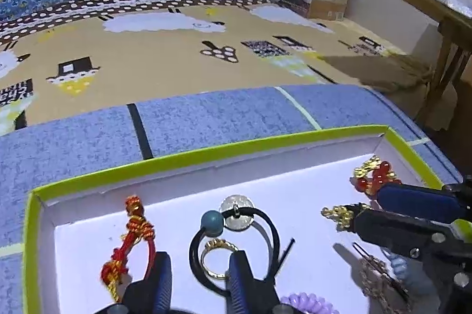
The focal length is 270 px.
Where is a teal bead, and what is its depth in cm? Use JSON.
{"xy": [214, 219], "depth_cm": 14.8}
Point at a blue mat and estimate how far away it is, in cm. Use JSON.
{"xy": [69, 159], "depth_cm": 18.8}
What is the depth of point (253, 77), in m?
0.442
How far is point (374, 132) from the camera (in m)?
0.197
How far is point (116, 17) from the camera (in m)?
0.716
